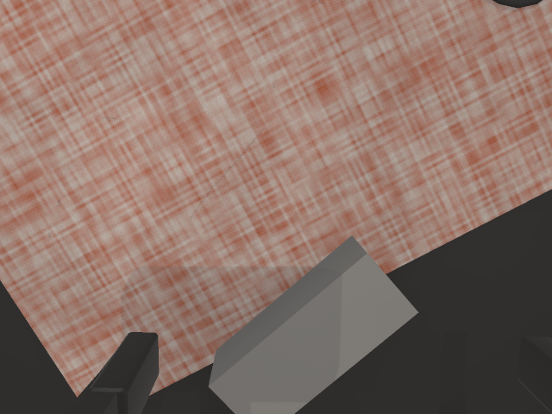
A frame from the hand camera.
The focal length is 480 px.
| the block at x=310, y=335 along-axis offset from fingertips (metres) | 0.019 |
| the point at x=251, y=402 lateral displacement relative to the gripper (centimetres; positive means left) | +2.2 |
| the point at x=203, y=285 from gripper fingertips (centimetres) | 5.7 |
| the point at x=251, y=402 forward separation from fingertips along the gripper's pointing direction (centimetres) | 1.9 |
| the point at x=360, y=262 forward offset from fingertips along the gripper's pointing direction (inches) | 0.8 |
